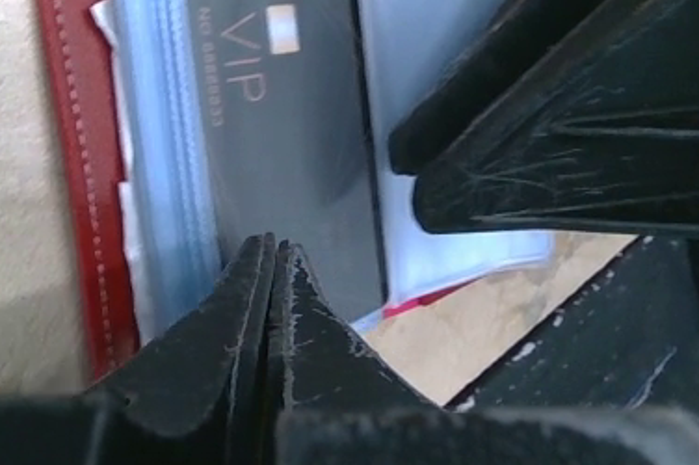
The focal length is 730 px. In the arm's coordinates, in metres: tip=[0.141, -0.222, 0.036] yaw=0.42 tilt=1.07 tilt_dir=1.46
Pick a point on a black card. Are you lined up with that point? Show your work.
Black card: at (276, 47)
Where the gripper would land, going straight down: (203, 243)
Offset right in the picture ≈ 0.010 m
Offset up in the picture ≈ 0.045 m
Picture right, in the arm's axes = (cos(yaw), sin(yaw)) = (cos(0.42), sin(0.42)) = (0.913, 0.408)
Picture up, in the arm's axes = (-sin(yaw), cos(yaw)) = (-0.408, 0.913)
Move = offset right × picture right + offset up × picture up = 0.010 × (0.913, 0.408) + 0.045 × (-0.408, 0.913) = (-0.009, 0.045) m
Goal = tip + move = (0.141, -0.222) + (-0.009, 0.045) = (0.132, -0.177) m
Length of the move = √((-0.009)² + 0.045²) = 0.046 m
Lined up (within 0.02 m)? 0.046 ≥ 0.02, so no
